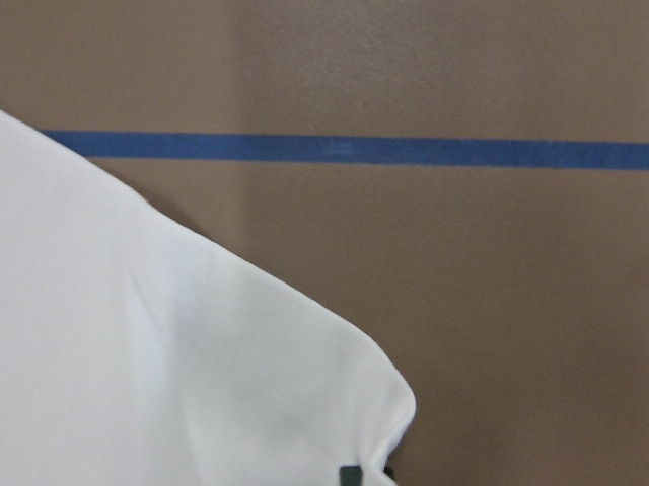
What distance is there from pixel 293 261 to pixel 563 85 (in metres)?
0.120

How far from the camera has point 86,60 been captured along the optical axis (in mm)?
180

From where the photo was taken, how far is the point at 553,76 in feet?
0.572

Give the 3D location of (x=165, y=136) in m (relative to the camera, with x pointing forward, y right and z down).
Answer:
(0.178, -0.061, -0.040)

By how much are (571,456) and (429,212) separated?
0.331 feet

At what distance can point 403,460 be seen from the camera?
0.169 m

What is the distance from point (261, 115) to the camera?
177 mm

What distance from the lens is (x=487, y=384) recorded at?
16.9 cm

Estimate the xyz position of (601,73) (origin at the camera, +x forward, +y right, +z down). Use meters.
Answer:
(0.174, 0.103, -0.063)

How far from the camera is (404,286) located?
17.2 cm

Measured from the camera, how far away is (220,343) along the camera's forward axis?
0.555ft

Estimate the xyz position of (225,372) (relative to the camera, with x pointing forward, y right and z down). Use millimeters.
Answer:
(169, -36, 47)

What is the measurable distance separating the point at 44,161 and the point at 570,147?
197 millimetres

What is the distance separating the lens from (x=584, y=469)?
16.6 cm

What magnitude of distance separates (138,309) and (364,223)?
0.089m

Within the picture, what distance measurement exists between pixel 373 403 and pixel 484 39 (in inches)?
5.46

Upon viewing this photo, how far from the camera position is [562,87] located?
174 mm

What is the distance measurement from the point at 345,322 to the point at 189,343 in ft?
0.188
